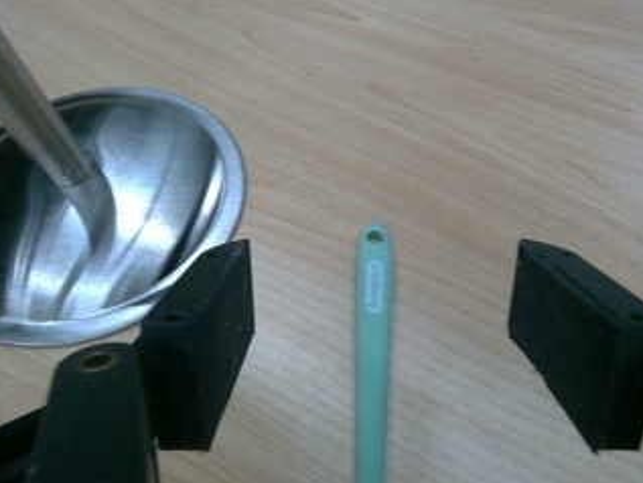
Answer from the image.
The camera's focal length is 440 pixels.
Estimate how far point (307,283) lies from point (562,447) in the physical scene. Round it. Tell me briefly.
roughly 12cm
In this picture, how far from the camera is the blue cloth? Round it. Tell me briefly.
I don't see a blue cloth.
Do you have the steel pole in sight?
Yes.
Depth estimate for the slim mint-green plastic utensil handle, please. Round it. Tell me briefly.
That's 17cm.
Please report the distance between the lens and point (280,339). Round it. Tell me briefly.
Somewhere near 18cm.
